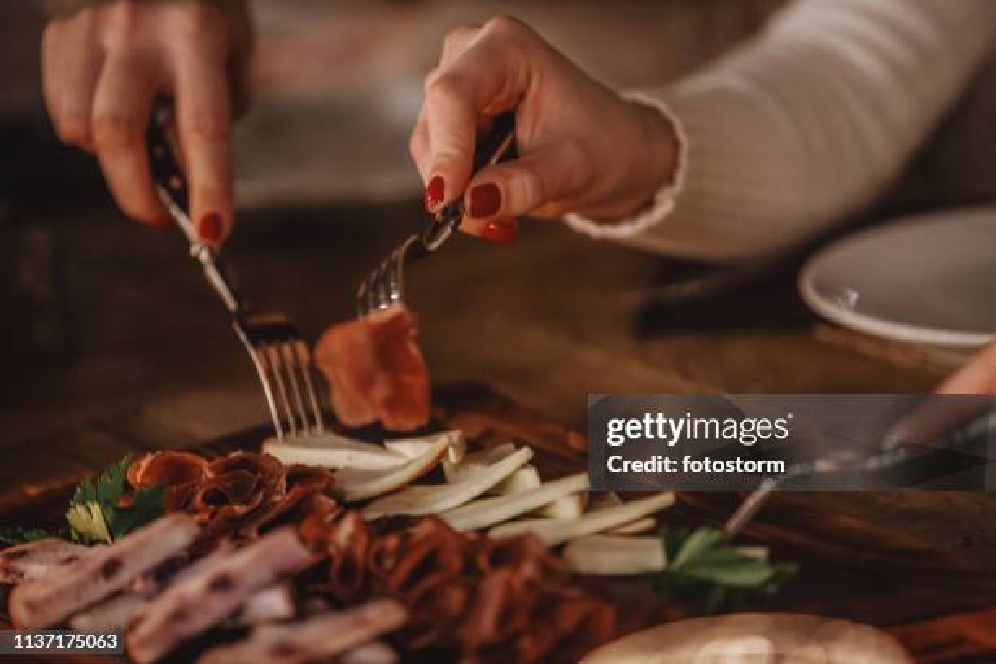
farther of the green herb garnish located at x=715, y=570 and the ruffled cuff - The ruffled cuff
width of the silver fork located at x=248, y=324 in scene - 0.025 m
which farther the sliced cheese located at x=585, y=521 or the silver fork located at x=248, y=324 - The silver fork
the ruffled cuff grip opening - 0.073 m
the green herb garnish located at x=715, y=570 size along longest axis - 0.052 m
